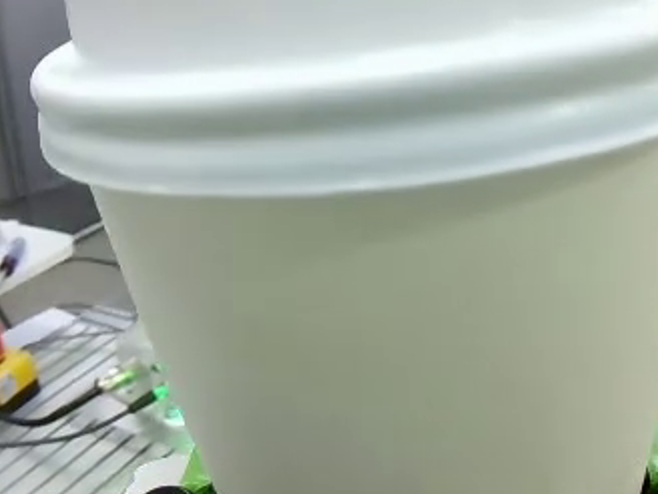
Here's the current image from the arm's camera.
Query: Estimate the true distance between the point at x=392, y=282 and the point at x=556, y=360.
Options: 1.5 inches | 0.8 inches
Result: 0.8 inches
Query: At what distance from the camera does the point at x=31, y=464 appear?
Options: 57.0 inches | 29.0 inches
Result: 29.0 inches
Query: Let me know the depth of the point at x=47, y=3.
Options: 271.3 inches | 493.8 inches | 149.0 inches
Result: 149.0 inches
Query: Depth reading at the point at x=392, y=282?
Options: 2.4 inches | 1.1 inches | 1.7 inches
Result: 2.4 inches
